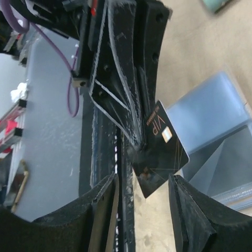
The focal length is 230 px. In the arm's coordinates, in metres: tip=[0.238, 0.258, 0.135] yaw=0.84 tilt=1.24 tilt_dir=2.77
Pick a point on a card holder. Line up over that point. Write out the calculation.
Card holder: pixel (234, 158)
Where the gripper would land: (221, 192)
Gap right in the picture ≈ 0.017 m
Gap up in the picture ≈ 0.030 m
Picture right, in the arm's axes = (cos(yaw), sin(yaw)) = (cos(0.84), sin(0.84)) = (0.667, 0.745)
Picture up, in the arm's axes = (-sin(yaw), cos(yaw)) = (-0.745, 0.667)
Move = gap right * picture right + gap up * picture up = 0.017 * (0.667, 0.745) + 0.030 * (-0.745, 0.667) = (-0.011, 0.033) m
Goal = tip + move = (0.238, 0.258) + (-0.011, 0.033) = (0.227, 0.291) m
Distance to move = sqrt((-0.011)^2 + 0.033^2) = 0.035 m
Lined up to begin with (within 0.02 m)? 0.035 >= 0.02, so no
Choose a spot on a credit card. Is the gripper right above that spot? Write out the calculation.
Credit card: pixel (163, 149)
Where the gripper would land: (221, 192)
Gap right in the picture ≈ -0.004 m
Gap up in the picture ≈ 0.029 m
Picture right, in the arm's axes = (cos(yaw), sin(yaw)) = (cos(0.84), sin(0.84)) = (0.667, 0.745)
Picture up, in the arm's axes = (-sin(yaw), cos(yaw)) = (-0.745, 0.667)
Move = gap right * picture right + gap up * picture up = -0.004 * (0.667, 0.745) + 0.029 * (-0.745, 0.667) = (-0.024, 0.016) m
Goal = tip + move = (0.238, 0.258) + (-0.024, 0.016) = (0.214, 0.274) m
Distance to move = sqrt((-0.024)^2 + 0.016^2) = 0.029 m
Lined up (within 0.02 m)? 0.029 >= 0.02, so no
